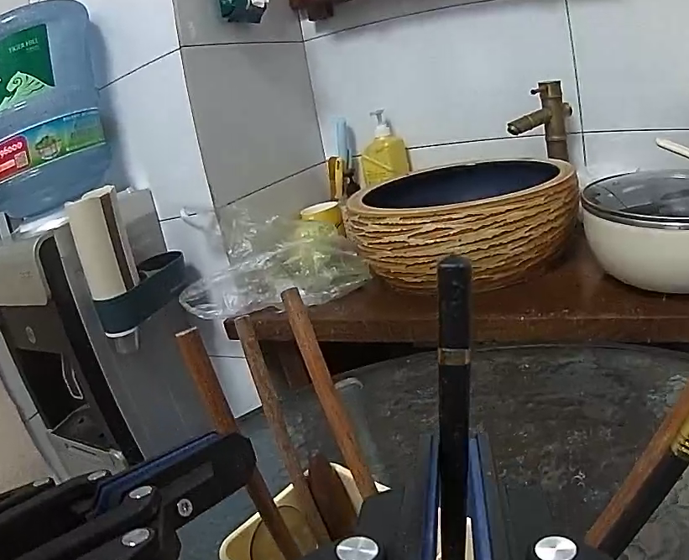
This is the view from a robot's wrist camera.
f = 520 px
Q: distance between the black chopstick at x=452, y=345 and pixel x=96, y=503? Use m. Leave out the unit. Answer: 0.112
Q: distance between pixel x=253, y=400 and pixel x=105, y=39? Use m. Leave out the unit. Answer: 0.810
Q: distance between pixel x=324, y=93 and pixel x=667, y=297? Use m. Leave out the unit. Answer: 0.877
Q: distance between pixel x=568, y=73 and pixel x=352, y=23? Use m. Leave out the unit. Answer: 0.486
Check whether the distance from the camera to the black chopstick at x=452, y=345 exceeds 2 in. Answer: yep
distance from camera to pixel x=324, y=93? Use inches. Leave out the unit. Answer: 45.9
